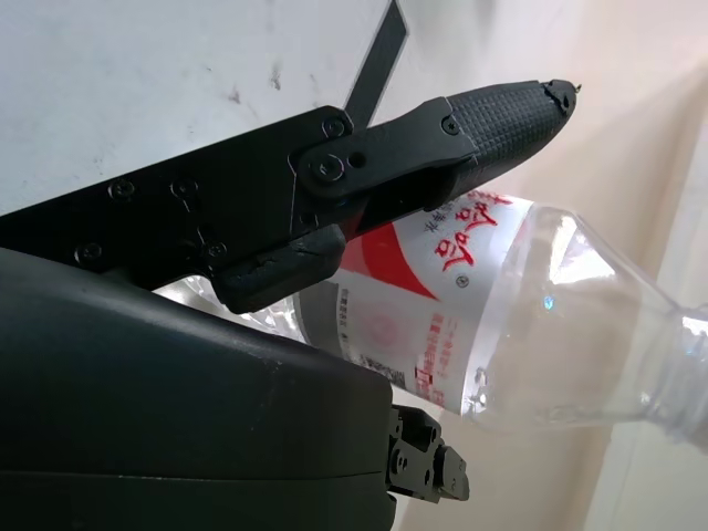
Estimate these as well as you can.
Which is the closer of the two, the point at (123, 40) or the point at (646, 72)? point at (123, 40)
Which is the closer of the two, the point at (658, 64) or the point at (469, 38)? point at (469, 38)
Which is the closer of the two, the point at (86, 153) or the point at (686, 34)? point at (86, 153)
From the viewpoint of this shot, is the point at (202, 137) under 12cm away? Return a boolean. false
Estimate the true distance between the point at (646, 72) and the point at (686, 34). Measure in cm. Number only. 8.0
